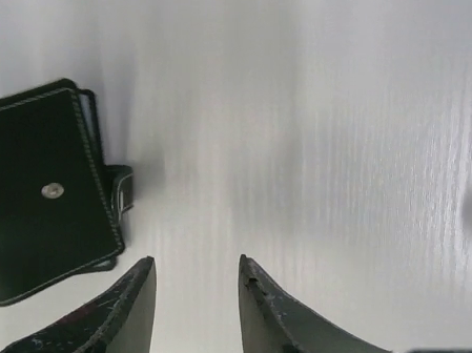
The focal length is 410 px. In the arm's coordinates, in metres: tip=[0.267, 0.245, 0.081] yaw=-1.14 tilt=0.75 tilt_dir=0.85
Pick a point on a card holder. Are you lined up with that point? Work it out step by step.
Card holder: pixel (21, 178)
Spot straight below the gripper: (246, 225)
Gap right in the image ~ -0.090 m
Gap up in the image ~ 0.026 m
Image right, in the arm's axes = (cos(yaw), sin(yaw)) = (cos(-1.14), sin(-1.14)) = (0.418, -0.909)
Image up, in the arm's axes = (-sin(yaw), cos(yaw)) = (0.909, 0.418)
Move = gap right * image right + gap up * image up = -0.090 * (0.418, -0.909) + 0.026 * (0.909, 0.418) = (-0.014, 0.093) m
New position = tip + move = (0.267, 0.245) + (-0.014, 0.093) = (0.253, 0.338) m
Distance to move = sqrt((-0.014)**2 + 0.093**2) = 0.094 m
Lined up (within 0.02 m)? 0.094 >= 0.02, so no
